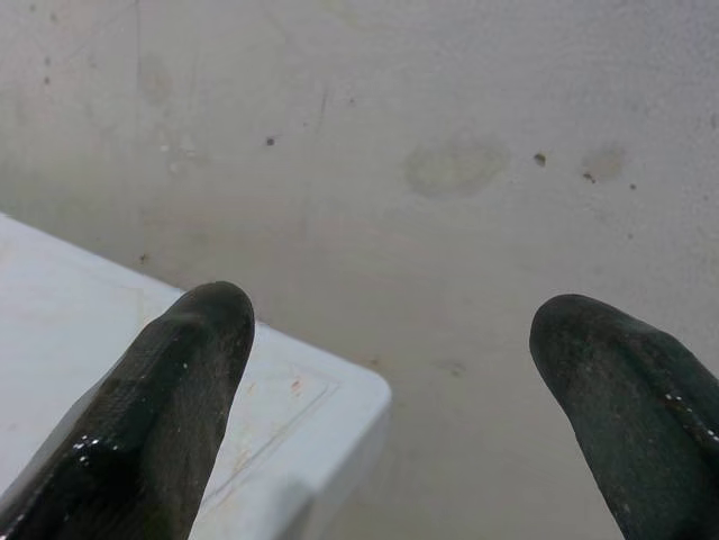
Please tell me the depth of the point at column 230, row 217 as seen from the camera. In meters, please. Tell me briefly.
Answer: Approximately 0.476 m.
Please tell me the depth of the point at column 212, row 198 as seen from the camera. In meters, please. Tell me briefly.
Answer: Approximately 0.482 m.
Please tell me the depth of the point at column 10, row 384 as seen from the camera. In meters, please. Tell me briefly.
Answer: Approximately 0.232 m.
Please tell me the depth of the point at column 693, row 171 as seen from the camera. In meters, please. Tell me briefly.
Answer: Approximately 0.280 m.
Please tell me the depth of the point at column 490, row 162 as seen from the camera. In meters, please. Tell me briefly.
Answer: Approximately 0.337 m.
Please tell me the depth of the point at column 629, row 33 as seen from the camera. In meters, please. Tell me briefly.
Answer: Approximately 0.278 m.
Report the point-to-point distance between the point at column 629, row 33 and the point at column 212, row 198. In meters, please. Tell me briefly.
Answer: About 0.391 m.
